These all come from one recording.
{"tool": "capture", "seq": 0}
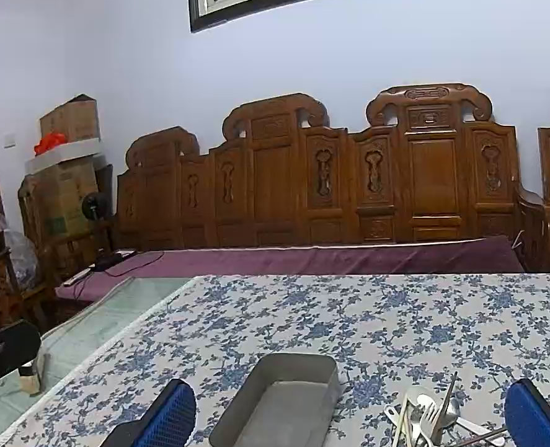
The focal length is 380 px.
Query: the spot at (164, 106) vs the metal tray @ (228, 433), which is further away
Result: The spot at (164, 106)
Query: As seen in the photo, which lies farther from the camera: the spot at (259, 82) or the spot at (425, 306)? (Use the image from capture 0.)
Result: The spot at (259, 82)
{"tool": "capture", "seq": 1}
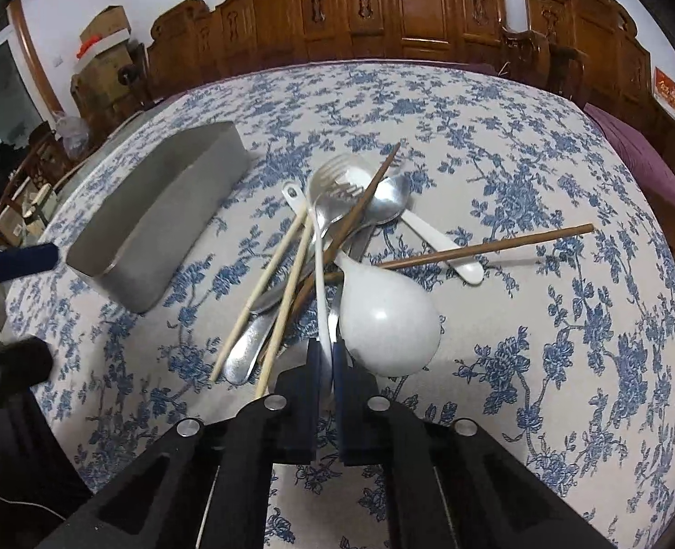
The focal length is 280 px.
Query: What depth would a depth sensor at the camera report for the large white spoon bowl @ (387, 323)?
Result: Around 0.14 m
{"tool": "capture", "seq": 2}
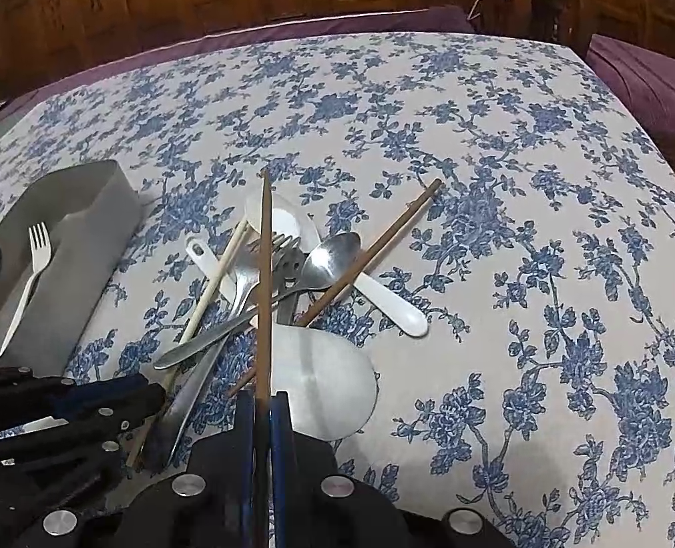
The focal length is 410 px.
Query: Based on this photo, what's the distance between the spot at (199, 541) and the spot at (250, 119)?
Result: Around 0.43 m
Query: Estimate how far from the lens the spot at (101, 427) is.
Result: Around 0.15 m
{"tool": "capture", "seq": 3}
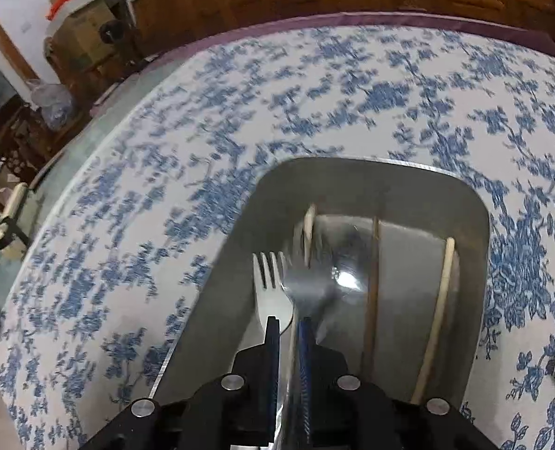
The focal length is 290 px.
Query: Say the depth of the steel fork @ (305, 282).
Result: Around 0.16 m
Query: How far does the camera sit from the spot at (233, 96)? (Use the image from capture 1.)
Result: Around 0.50 m
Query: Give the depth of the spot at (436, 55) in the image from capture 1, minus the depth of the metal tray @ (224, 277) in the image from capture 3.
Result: 0.69 m
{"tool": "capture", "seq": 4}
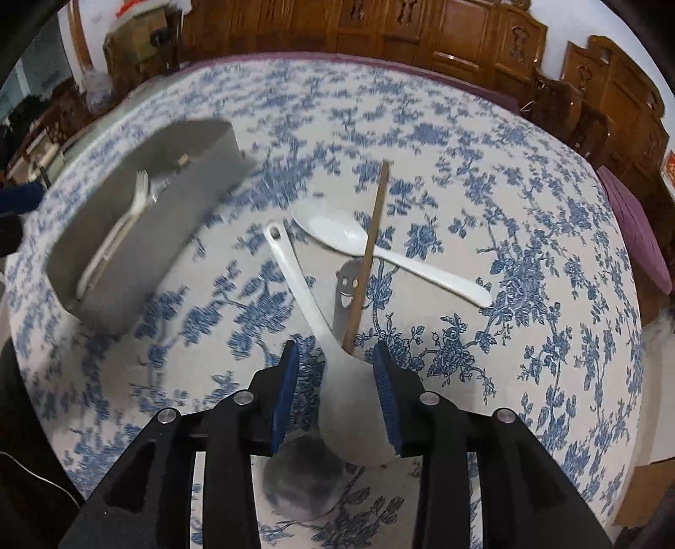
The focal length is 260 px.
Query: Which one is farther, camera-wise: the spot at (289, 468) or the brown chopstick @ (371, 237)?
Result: The brown chopstick @ (371, 237)
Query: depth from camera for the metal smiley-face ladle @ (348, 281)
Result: Around 0.17 m
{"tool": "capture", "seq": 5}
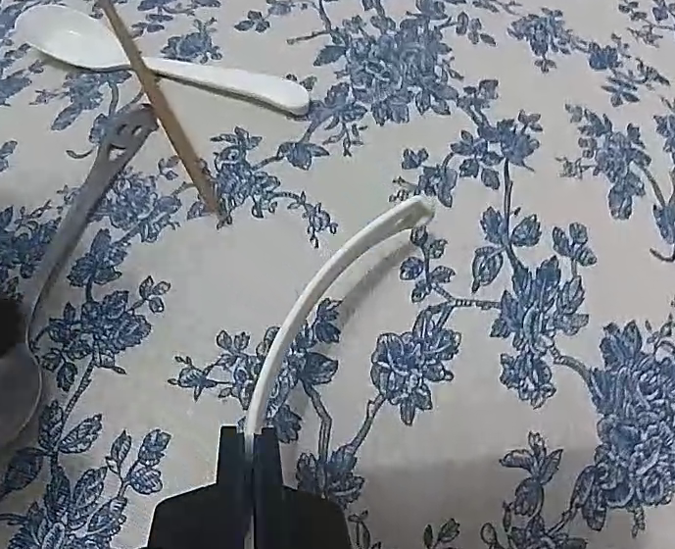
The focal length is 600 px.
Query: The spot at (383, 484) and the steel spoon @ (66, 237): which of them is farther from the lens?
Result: The steel spoon @ (66, 237)
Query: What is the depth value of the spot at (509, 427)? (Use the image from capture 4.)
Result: Around 0.06 m
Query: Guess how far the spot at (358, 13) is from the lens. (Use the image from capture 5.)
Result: Around 0.28 m
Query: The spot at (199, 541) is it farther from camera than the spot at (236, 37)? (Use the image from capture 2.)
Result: No
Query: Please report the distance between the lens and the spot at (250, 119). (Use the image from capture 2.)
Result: Around 0.42 m
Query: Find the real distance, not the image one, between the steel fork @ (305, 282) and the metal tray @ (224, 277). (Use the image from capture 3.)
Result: Around 0.05 m
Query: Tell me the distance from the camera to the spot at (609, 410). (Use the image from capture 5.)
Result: Around 0.17 m
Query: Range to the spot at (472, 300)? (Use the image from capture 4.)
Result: Around 0.16 m
